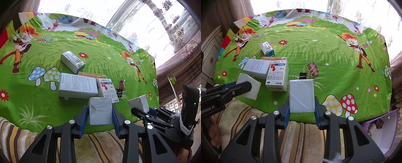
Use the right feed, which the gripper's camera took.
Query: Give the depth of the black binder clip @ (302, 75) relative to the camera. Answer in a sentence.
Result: The depth at the black binder clip @ (302, 75) is 18 centimeters.
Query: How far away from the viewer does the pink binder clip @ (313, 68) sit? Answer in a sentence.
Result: The pink binder clip @ (313, 68) lies at roughly 19 centimeters from the camera.
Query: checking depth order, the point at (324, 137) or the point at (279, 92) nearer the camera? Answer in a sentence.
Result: Checking the point at (324, 137) against the point at (279, 92), the one with less depth is the point at (324, 137).
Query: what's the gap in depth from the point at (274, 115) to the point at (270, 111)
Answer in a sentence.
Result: Along the depth axis, the point at (270, 111) lies beyond the point at (274, 115) by 9 centimeters.
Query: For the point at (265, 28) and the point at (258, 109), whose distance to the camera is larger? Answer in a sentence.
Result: Of the point at (265, 28) and the point at (258, 109), the one with the larger depth is the point at (265, 28).
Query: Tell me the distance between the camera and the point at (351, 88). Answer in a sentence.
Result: As far as I can tell, the point at (351, 88) is 19 centimeters from the camera.
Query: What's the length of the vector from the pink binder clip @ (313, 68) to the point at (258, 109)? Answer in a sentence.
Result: The actual distance between the pink binder clip @ (313, 68) and the point at (258, 109) is close to 17 centimeters.
